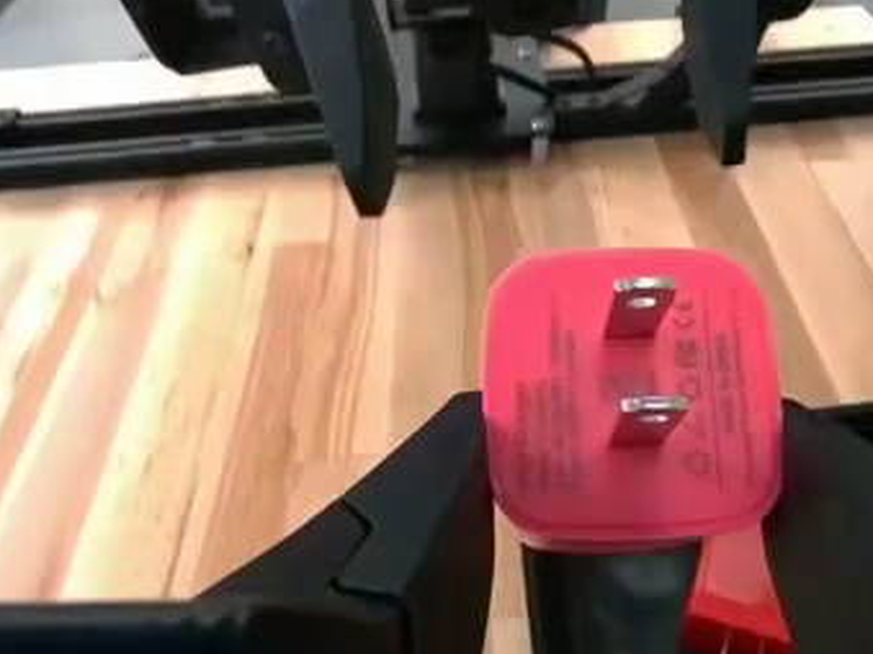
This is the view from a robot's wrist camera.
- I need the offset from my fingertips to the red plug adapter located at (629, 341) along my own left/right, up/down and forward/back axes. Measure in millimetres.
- left: 1 mm / up: 16 mm / back: 0 mm
